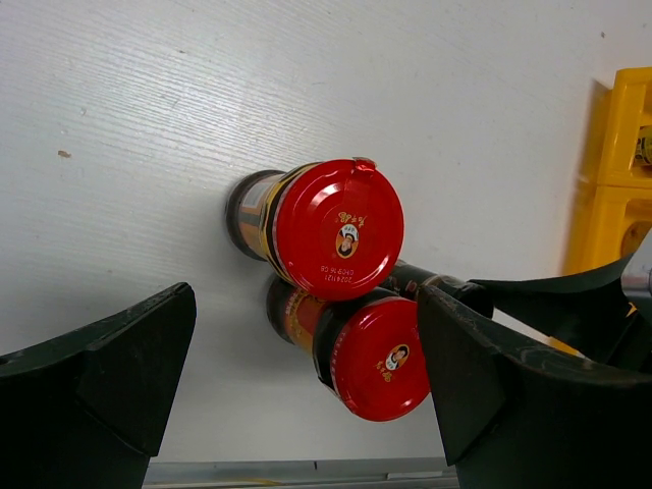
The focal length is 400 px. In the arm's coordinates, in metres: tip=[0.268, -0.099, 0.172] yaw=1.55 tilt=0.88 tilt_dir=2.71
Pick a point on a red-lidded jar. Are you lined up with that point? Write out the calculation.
Red-lidded jar: pixel (324, 221)
Where the gripper would land if lowered straight down: (217, 250)
Error right in the picture ≈ 0.020 m
Error up in the picture ≈ 0.026 m
Picture right, in the arm's axes = (cos(yaw), sin(yaw)) = (cos(1.55), sin(1.55)) = (0.021, 1.000)
Picture up, in the arm's axes = (-sin(yaw), cos(yaw)) = (-1.000, 0.021)
Move = error right × picture right + error up × picture up = 0.020 × (0.021, 1.000) + 0.026 × (-1.000, 0.021) = (-0.026, 0.021) m
Goal = tip + move = (0.268, -0.099) + (-0.026, 0.021) = (0.242, -0.078) m
Distance to move = √((-0.026)² + 0.021²) = 0.033 m
Lined up (within 0.02 m)? 0.033 ≥ 0.02, so no
